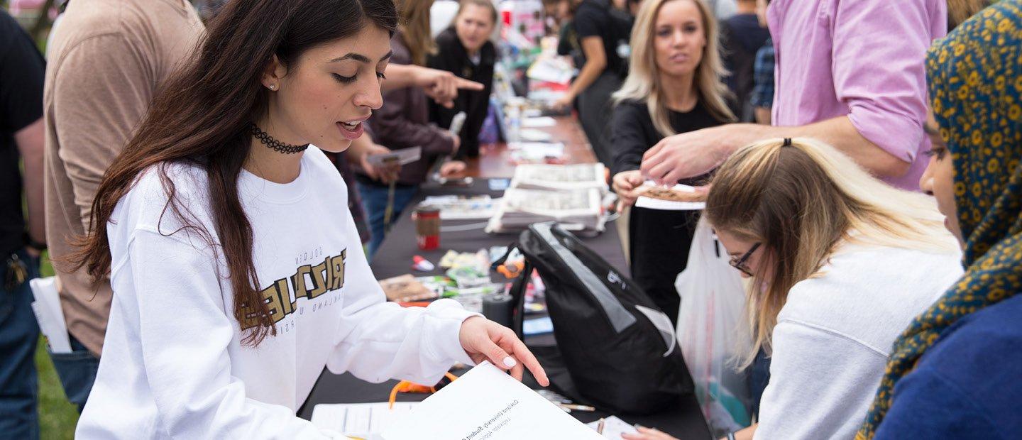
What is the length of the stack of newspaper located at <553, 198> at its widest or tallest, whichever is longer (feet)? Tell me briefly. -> Somewhere around 1.1 feet.
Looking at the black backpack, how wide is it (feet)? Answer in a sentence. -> My estimate is 0.8 feet.
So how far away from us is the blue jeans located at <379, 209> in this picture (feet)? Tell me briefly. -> Roughly 12.2 feet.
